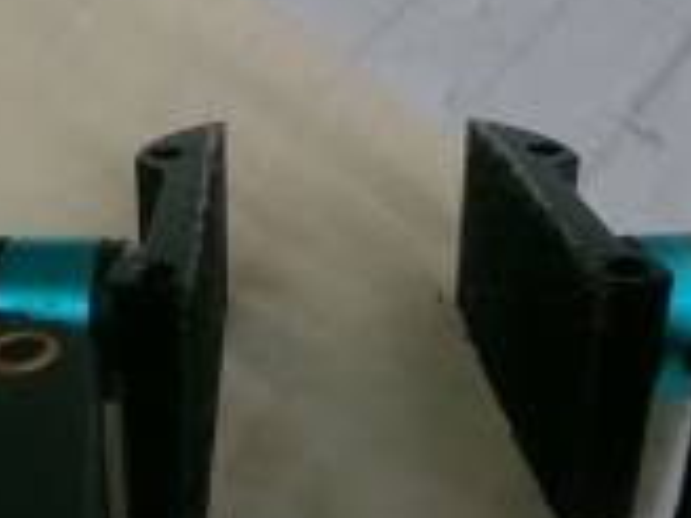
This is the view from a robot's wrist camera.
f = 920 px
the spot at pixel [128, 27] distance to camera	14 cm
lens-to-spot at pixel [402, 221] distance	13 cm
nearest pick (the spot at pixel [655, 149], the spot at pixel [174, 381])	the spot at pixel [174, 381]
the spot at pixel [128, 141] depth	13 cm
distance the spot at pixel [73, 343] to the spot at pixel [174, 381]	1 cm
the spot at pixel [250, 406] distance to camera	12 cm
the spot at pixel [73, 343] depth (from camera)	7 cm
